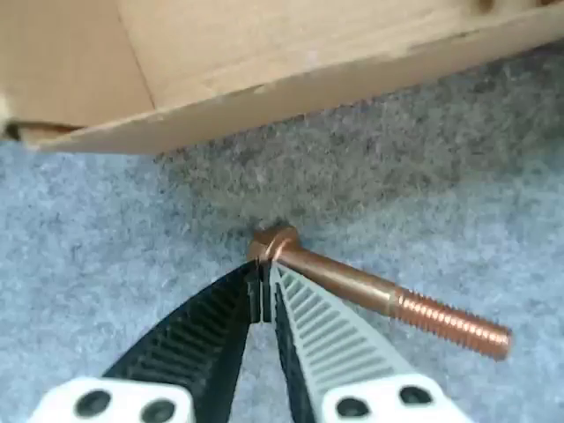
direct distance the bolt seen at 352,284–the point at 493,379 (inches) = 2.5
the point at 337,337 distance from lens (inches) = 3.6
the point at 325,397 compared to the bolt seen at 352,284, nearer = point at 325,397
